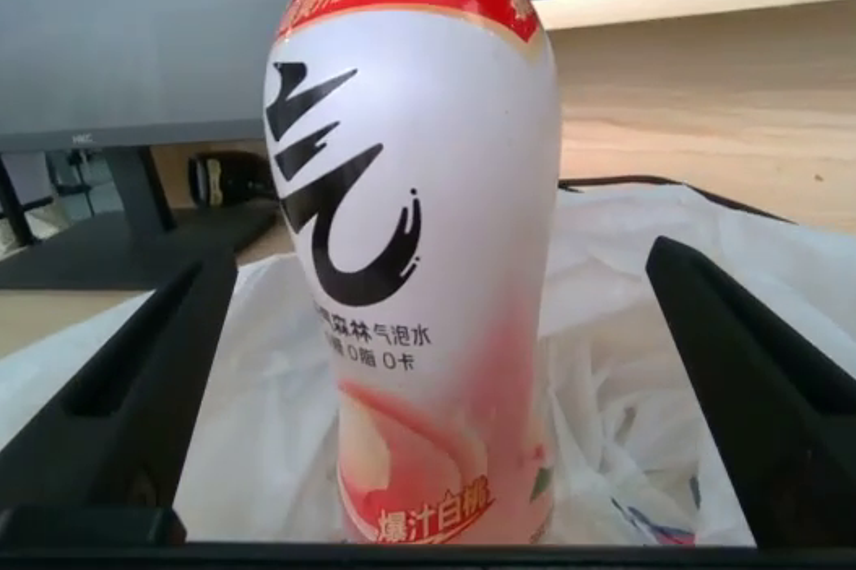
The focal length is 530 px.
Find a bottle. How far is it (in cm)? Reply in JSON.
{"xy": [415, 104], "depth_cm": 9.3}
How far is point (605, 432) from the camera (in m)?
0.21
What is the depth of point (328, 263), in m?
0.11
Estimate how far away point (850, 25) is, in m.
0.33
